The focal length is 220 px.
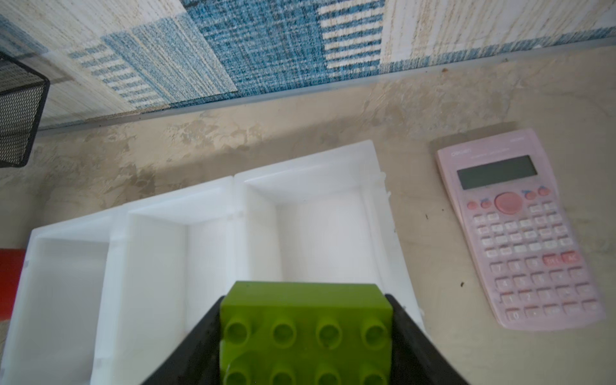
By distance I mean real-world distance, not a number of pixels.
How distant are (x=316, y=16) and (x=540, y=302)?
322 millimetres

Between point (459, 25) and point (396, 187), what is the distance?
0.601 ft

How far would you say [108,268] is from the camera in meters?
0.20

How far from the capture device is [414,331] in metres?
0.06

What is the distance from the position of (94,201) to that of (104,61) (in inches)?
7.56

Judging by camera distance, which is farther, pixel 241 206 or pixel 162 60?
pixel 162 60

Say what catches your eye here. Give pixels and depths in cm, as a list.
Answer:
- green lego [305, 320]: 6.4 cm

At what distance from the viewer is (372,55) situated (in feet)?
0.91

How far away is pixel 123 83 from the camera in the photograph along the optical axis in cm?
33.0

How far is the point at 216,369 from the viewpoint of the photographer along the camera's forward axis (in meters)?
0.07

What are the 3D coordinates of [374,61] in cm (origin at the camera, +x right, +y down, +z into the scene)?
(9.2, -15.8, 28.5)

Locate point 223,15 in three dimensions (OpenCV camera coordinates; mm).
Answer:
(-90, -181, 240)

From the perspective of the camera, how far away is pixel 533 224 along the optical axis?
0.600 feet

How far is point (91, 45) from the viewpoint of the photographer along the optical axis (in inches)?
10.87

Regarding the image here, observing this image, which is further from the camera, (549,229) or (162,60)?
(162,60)

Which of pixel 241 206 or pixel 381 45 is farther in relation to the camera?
pixel 381 45

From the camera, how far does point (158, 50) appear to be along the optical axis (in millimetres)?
279

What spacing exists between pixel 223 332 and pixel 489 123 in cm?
29.1
